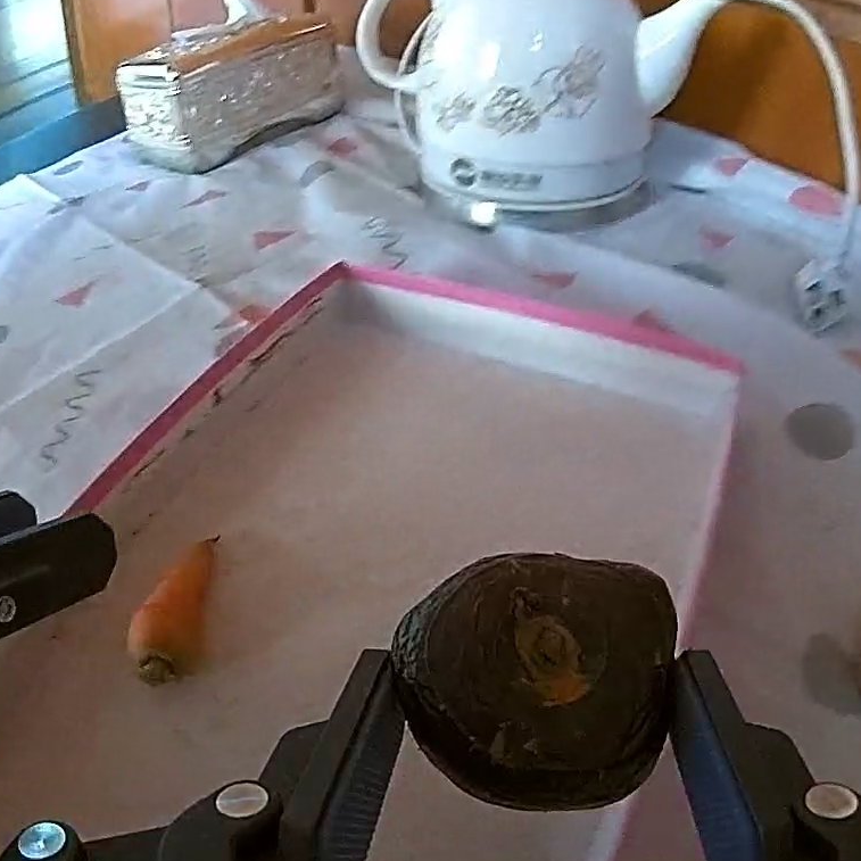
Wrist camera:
Exceeds 3 in in width: the dark brown round fruit located at (534, 662)?
No
Report the point-to-point distance between the small carrot located at (166, 627) and the white kettle located at (539, 82). Give it in inches. Leave out the unit.
12.5
How far are the silver tissue box located at (217, 88) and the dark brown round fruit located at (534, 662) from each other? Give it in inches. Leave out the unit.
20.8
Looking at this photo, what's the depth of the pink-rimmed tray located at (394, 431)? Give it in inches. Leave out the unit.
10.3
Which of these is closer to the viewer: the white kettle located at (539, 82) or the silver tissue box located at (217, 88)?
white kettle
